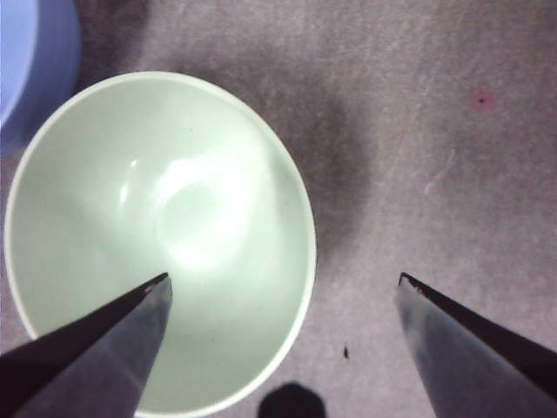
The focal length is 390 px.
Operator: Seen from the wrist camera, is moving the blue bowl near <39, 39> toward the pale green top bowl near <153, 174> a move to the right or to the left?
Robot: right
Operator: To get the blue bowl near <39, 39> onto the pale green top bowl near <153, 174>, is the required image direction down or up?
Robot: down
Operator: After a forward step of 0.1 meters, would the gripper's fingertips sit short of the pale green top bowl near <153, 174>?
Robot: no
